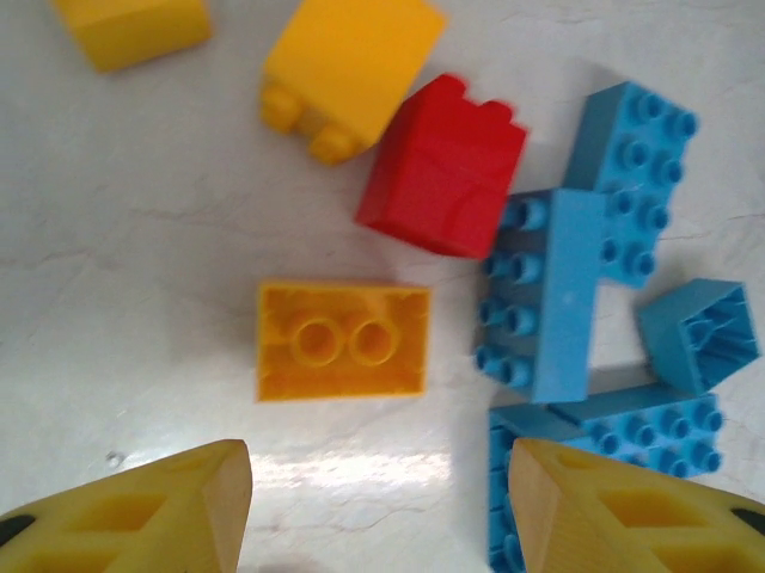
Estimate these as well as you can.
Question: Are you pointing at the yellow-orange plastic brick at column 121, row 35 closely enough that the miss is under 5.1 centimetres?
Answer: No.

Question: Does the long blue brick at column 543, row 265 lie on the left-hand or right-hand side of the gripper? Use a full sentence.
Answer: From the hand's current position, the long blue brick at column 543, row 265 is to the right.

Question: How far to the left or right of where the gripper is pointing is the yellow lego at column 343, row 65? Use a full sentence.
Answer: The lateral shift required before the jaws line up with the yellow lego at column 343, row 65 is 0.8 centimetres to the left.

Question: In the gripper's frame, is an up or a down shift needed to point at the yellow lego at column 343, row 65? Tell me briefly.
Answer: It's up in the gripper's frame.

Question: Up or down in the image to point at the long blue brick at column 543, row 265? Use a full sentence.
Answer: In my own camera frame, to point at the long blue brick at column 543, row 265 I have to go up.

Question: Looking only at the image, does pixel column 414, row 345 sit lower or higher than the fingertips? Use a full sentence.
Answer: Pixel column 414, row 345 is higher in the image.

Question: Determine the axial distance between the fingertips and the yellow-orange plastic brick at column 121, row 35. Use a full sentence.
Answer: The along-axis distance from the fingertips to the yellow-orange plastic brick at column 121, row 35 works out to 5.9 centimetres.

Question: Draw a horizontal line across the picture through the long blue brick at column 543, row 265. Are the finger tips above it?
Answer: No.

